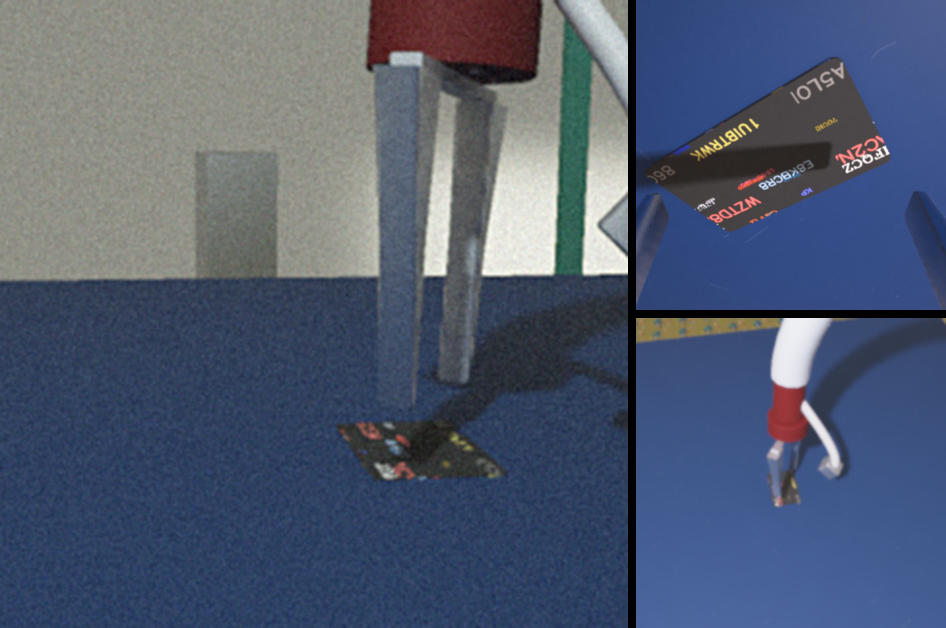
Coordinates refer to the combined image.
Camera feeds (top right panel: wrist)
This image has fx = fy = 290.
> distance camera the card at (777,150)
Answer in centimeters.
About 11.1 cm.
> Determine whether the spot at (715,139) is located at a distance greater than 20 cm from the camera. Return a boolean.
False
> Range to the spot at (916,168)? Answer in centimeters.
About 12.6 cm.
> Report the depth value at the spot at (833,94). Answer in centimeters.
About 9.7 cm.
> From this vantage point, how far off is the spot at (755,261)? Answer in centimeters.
About 16.8 cm.
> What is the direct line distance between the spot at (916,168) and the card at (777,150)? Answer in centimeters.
About 6.3 cm.
